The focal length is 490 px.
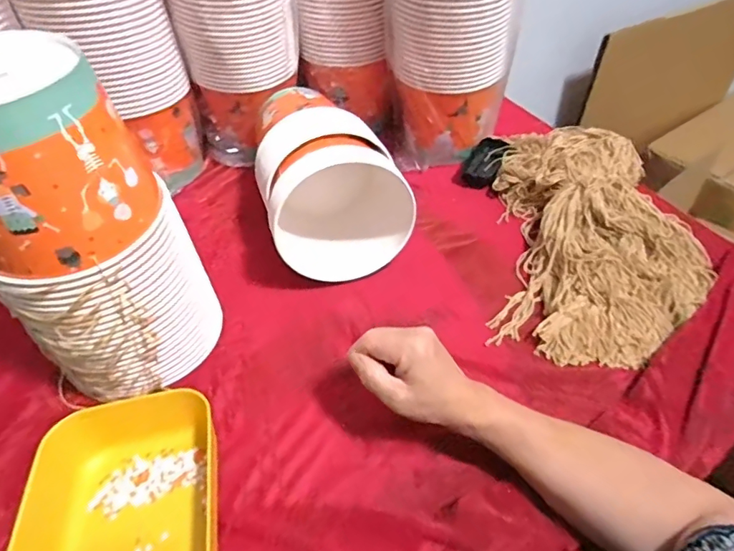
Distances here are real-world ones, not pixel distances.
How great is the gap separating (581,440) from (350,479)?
20.9cm

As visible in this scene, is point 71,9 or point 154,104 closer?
point 71,9

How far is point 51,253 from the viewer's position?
1.284 ft

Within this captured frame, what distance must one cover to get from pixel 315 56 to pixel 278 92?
9.0cm

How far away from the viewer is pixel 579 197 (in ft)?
2.02

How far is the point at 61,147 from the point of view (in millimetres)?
359

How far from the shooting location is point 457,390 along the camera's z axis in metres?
0.42

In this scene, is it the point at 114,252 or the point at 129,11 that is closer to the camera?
the point at 114,252

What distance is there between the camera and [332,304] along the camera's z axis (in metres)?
0.60

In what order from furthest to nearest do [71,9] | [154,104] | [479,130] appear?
[479,130], [154,104], [71,9]

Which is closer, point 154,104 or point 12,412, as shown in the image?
point 12,412

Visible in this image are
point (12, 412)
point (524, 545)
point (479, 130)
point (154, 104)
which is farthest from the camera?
point (479, 130)

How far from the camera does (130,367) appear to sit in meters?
0.50

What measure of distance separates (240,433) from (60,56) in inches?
14.11

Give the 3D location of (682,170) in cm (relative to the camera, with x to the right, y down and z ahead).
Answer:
(97.5, -32.2, 143.4)

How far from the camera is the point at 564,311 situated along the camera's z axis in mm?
539

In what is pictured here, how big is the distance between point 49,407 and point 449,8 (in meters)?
0.66

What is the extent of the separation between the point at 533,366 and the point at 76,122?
47.0 centimetres

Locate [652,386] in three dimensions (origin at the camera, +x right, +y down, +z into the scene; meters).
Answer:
(0.291, 0.113, 0.477)

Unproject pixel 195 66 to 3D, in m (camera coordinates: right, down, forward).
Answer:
(-0.243, -0.298, 0.710)

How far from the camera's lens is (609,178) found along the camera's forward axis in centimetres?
63.5

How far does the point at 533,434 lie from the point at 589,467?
0.05 metres

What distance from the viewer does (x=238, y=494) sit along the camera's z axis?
0.45 meters
